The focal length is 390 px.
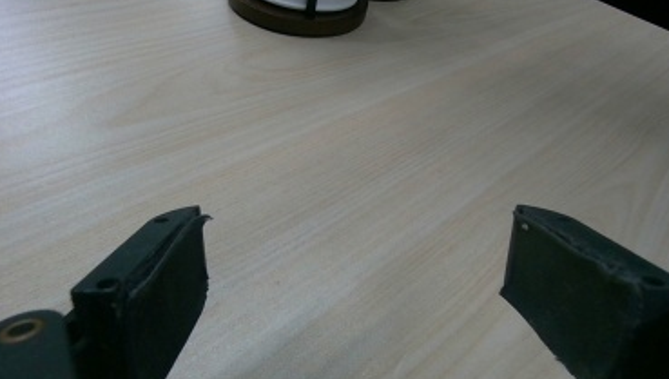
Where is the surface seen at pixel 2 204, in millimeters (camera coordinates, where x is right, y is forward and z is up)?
(-122, 141, -5)

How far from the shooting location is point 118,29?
23.8 cm

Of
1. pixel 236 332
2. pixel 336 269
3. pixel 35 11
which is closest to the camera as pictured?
pixel 236 332

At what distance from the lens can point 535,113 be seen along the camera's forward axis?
0.838ft

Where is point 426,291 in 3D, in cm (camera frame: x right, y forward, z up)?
(3.5, 14.8, -3.8)

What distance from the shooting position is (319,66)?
24.8 centimetres

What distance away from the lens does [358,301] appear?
0.140 m

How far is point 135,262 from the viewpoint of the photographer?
67mm

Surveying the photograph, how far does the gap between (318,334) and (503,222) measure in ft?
0.339

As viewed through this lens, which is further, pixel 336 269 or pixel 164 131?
pixel 164 131

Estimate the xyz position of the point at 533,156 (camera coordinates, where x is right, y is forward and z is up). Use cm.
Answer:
(11.2, 22.2, 1.8)

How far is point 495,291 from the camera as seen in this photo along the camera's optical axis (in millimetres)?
154

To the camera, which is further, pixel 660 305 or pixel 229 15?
pixel 229 15

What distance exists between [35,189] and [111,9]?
0.159 metres

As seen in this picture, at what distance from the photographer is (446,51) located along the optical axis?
0.295 meters

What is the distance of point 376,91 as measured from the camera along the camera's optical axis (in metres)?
0.240

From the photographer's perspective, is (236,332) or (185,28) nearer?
(236,332)

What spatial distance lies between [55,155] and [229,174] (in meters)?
0.072

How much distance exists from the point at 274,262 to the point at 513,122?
0.178 m

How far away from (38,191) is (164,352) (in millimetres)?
115

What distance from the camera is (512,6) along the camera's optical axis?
39.3 centimetres

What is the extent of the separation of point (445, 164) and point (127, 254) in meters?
0.165

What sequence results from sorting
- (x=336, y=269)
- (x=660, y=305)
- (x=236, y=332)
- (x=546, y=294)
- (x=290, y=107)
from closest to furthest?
(x=660, y=305)
(x=546, y=294)
(x=236, y=332)
(x=336, y=269)
(x=290, y=107)
